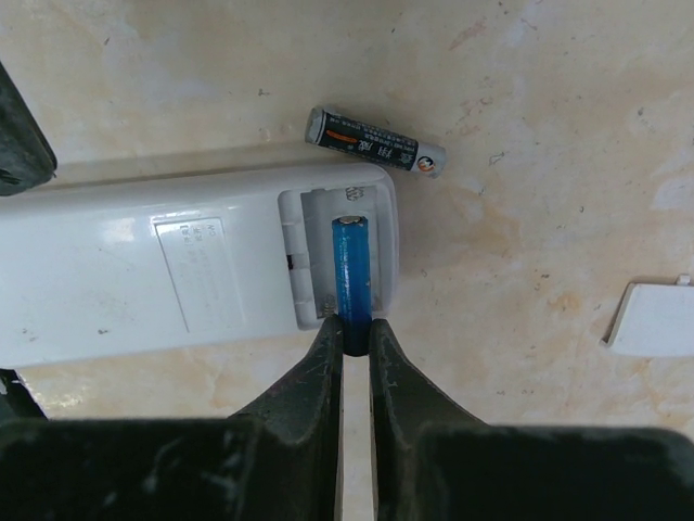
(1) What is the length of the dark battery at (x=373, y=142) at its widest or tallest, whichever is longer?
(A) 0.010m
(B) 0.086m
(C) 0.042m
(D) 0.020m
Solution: (C)
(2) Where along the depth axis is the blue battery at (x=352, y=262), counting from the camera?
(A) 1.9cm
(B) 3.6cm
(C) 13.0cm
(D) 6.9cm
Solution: (C)
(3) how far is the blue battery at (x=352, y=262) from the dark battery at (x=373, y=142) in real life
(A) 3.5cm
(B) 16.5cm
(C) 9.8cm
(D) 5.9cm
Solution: (A)
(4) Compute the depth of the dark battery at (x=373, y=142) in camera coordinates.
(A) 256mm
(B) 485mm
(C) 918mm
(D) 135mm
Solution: (D)
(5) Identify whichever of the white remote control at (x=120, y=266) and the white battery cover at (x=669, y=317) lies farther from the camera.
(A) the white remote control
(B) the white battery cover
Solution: (B)
